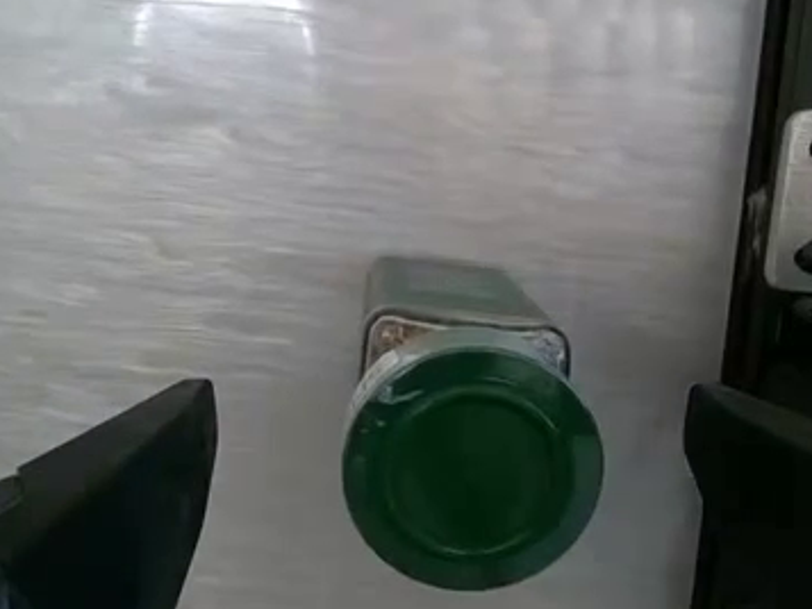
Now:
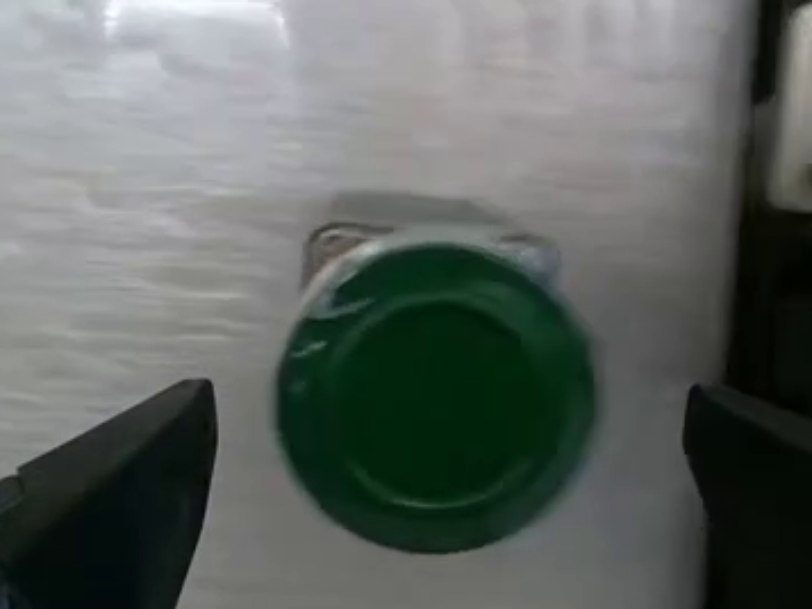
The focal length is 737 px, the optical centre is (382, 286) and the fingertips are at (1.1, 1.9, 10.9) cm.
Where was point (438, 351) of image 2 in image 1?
[475, 431]
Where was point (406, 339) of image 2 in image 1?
[449, 421]
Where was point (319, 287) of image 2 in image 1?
[381, 377]
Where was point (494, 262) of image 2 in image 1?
[522, 360]
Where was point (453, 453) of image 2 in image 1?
[485, 512]
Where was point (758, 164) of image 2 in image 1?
[754, 242]
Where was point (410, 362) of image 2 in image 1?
[452, 440]
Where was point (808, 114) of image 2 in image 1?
[796, 207]
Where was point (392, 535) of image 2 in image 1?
[433, 575]
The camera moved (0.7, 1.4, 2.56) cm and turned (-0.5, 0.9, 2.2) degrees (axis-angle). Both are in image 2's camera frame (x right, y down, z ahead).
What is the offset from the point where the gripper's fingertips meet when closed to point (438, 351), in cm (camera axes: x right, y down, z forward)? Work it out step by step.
Same point in image 1: (475, 431)
Lens distortion: small
With the camera's turn undone = (475, 431) rotated by (0.5, -0.9, -2.2) degrees = (468, 421)
Shift in y = 421 − 351 = 70 px
Pixels from centre = 421 − 286 = 135 px
Depth = (focal length × move down − pixels from centre × move ahead) ÷ shift = (737 × 1.4 − 135 × 2.56) ÷ 70 = (1031.8 − 345.6) ÷ 70 = 686.2 ÷ 70 = 9.8 cm
Right of the camera = (x − centre x) × depth ÷ focal length = (438 − 382) × 9.8 ÷ 737 = 0.7 cm
Down from the camera = (y − centre y) × depth ÷ focal length = (351 − 286) × 9.8 ÷ 737 = 0.9 cm
From the fingertips = (right, down, depth) − fingertips = (0.7, 0.9, 9.8) − (1.1, 1.9, 10.9) = (-0.4, -1.0, -1.1) cm
Is that point where the fingertips would close? maybe
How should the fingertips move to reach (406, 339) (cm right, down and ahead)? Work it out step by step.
Same point in image 1: (449, 421)
Lens distortion: small
With the camera's turn undone = (449, 421) rotated by (0.5, -0.9, -2.2) degrees = (442, 412)
Shift in y = 412 − 339 = 73 px
Pixels from centre = 412 − 286 = 126 px
Depth = (focal length × move down − pixels from centre × move ahead) ÷ shift = (737 × 1.4 − 126 × 2.56) ÷ 73 = (1031.8 − 322.56) ÷ 73 = 709.24 ÷ 73 = 9.7 cm
Right of the camera = (x − centre x) × depth ÷ focal length = (406 − 382) × 9.7 ÷ 737 = 0.3 cm
Down from the camera = (y − centre y) × depth ÷ focal length = (339 − 286) × 9.7 ÷ 737 = 0.7 cm
From the fingertips = (right, down, depth) − fingertips = (0.3, 0.7, 9.7) − (1.1, 1.9, 10.9) = (-0.8, -1.2, -1.2) cm
Is that point where the fingertips would close? maybe
